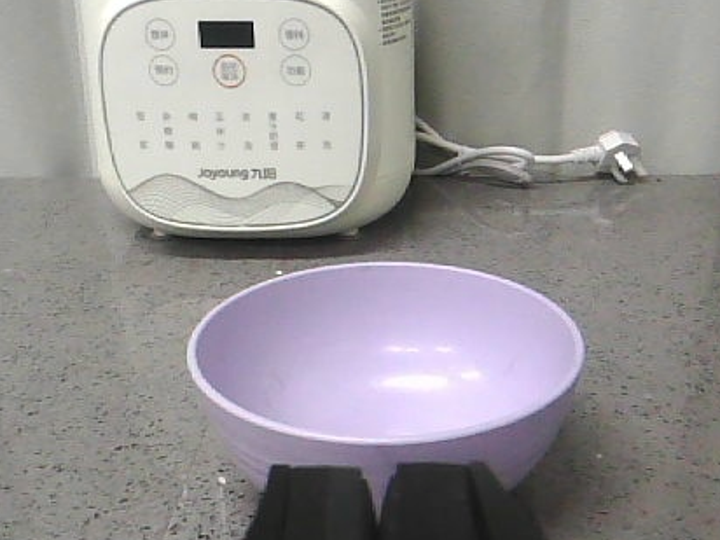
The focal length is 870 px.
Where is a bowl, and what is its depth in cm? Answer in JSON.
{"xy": [371, 367], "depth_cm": 34.7}
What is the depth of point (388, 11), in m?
0.497
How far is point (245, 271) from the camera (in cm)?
50.6
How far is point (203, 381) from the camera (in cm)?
26.9
